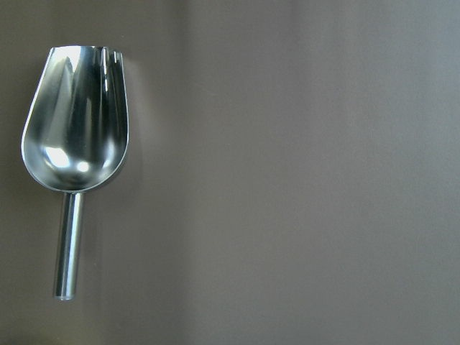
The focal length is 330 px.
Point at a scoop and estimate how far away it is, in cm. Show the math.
Location: (74, 144)
Edges: (22, 154), (107, 180)
Span in the image = sqrt((107 - 22)^2 + (180 - 154)^2) = 89 px
True span ≈ 7.9 cm
Depth = focal length * true span / span in the image = 330 * 7.9 / 89 = 29.3 cm
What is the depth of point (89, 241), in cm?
34.4
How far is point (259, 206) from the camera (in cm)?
33.6
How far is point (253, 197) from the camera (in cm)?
33.6
